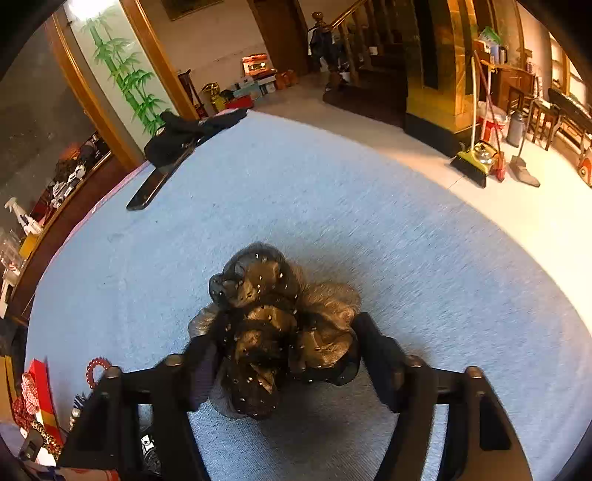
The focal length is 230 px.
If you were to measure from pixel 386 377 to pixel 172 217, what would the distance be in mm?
284

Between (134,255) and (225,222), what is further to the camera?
(134,255)

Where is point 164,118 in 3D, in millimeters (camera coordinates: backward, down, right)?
(-392, -316, -292)

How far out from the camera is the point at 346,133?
67.37 inches

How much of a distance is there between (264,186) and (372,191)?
0.373 feet

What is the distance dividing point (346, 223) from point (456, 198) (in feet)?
0.352

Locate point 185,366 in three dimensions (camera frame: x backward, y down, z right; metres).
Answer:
(-0.070, 0.041, -0.039)

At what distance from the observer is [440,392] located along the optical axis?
58 millimetres

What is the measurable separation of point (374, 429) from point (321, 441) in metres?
0.030

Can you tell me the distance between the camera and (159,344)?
0.524ft

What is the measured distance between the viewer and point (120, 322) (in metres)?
0.187

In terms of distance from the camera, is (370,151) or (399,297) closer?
(399,297)

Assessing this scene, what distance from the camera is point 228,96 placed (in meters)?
2.974

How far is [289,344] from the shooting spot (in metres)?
0.098

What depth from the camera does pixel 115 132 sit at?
471 mm

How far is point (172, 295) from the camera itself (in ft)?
0.612

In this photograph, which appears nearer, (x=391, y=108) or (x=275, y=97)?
(x=391, y=108)
